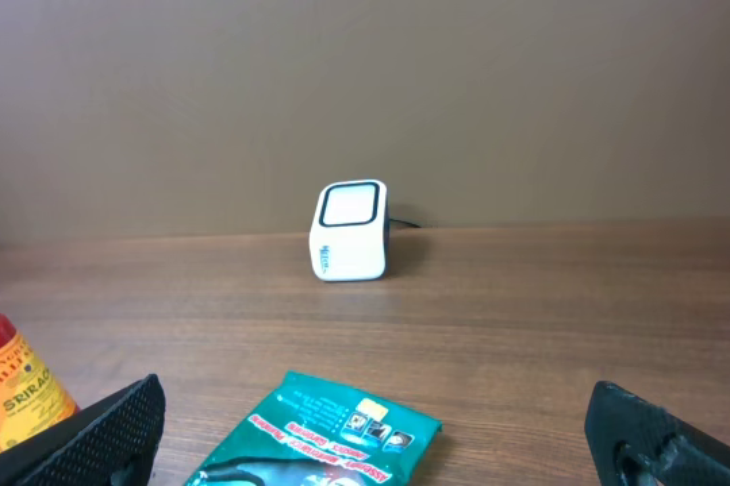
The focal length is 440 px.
Q1. If the arm must approach the green pouch from the side without crossing over the bottle seen at (8, 400) in the image, should it come from the right or left?
a) left
b) right
A1. b)

Q2. Pick false or true: the bottle seen at (8, 400) is to the right of the green pouch.
a) false
b) true
A2. a)

